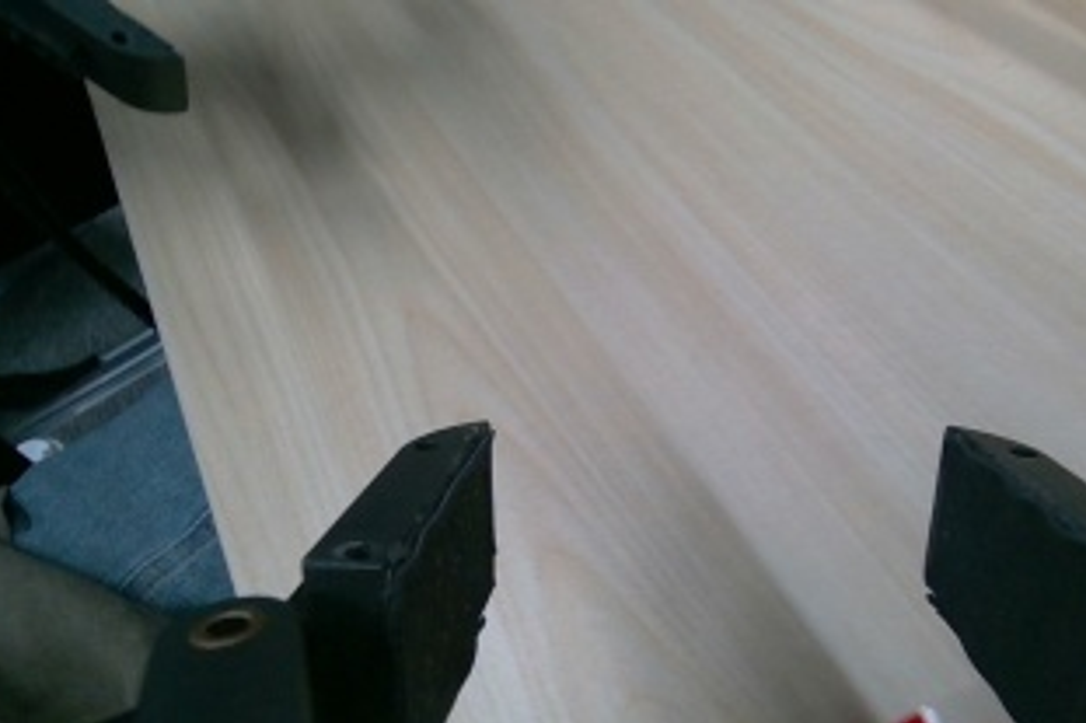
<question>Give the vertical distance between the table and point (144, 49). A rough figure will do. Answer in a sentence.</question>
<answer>Its height is 70 millimetres.</answer>
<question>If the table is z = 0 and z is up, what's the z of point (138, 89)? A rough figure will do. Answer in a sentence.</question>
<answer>It's 63 millimetres up.</answer>
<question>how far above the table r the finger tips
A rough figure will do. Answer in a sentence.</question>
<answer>The drop is 53 millimetres.</answer>
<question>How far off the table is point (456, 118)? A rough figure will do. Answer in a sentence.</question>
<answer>Its height is 0 millimetres.</answer>
